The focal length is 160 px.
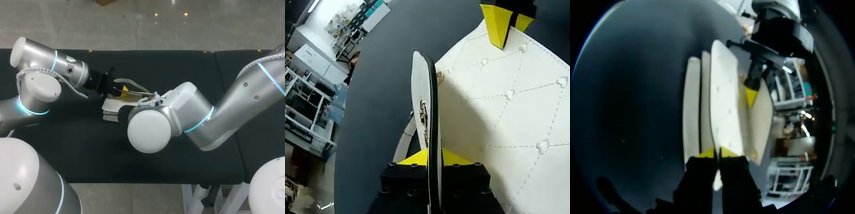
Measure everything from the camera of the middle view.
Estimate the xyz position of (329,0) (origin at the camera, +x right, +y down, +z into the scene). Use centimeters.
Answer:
(-357.2, -367.2, 382.2)

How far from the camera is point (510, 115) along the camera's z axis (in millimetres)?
104

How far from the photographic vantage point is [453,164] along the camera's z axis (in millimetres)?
92

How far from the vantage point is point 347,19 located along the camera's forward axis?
173.85 inches

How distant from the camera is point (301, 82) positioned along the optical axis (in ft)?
10.96

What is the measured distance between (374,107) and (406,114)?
0.452ft

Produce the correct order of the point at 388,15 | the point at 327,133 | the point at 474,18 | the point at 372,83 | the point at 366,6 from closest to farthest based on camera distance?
the point at 474,18 < the point at 372,83 < the point at 388,15 < the point at 327,133 < the point at 366,6

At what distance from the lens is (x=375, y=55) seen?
24.27 inches

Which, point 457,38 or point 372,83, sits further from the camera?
point 372,83

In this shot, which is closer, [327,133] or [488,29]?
[488,29]

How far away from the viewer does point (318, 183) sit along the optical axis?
108.54 inches

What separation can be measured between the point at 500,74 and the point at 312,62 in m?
5.36

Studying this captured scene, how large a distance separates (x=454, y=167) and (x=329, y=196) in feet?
10.69

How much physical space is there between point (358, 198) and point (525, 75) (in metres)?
0.32

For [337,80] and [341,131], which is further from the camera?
[337,80]

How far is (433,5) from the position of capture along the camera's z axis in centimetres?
47.5

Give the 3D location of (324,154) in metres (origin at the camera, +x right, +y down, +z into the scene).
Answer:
(-2.371, 1.123, 2.925)

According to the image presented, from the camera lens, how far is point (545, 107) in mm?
81

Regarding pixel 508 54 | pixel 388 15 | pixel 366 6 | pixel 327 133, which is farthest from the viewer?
pixel 366 6

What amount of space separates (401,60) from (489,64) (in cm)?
29.7

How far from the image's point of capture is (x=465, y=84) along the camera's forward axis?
0.16 meters

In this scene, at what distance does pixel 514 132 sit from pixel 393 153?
18.6cm

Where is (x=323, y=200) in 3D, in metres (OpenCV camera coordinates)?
(-2.176, 2.000, 2.293)
